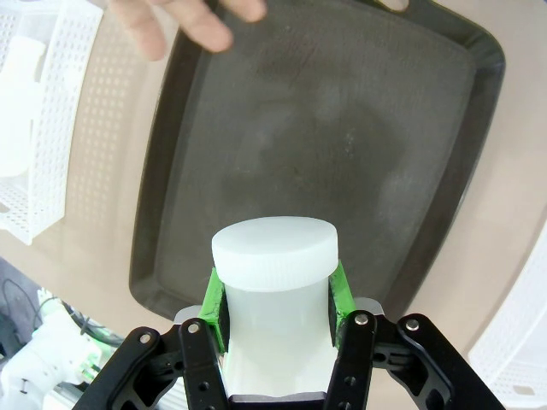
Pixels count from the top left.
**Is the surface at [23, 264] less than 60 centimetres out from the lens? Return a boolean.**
true

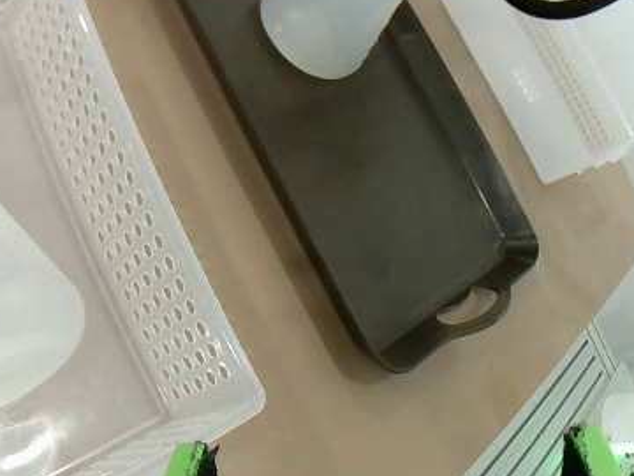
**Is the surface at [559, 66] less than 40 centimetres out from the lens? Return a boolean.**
false

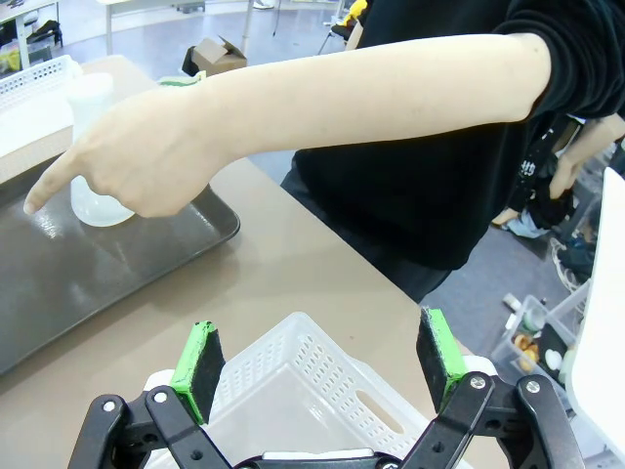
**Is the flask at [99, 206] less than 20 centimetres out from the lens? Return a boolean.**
false

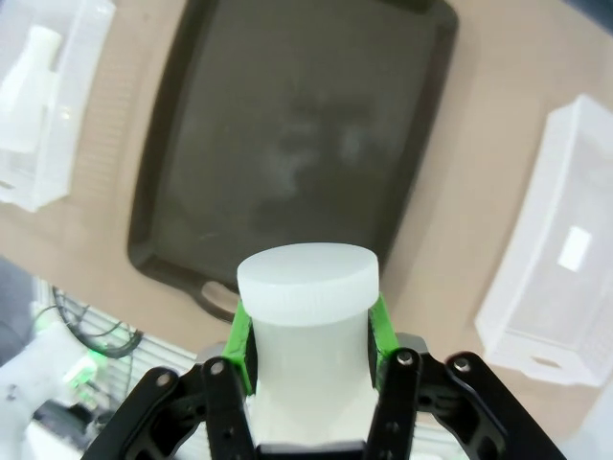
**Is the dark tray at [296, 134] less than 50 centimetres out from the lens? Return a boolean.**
true

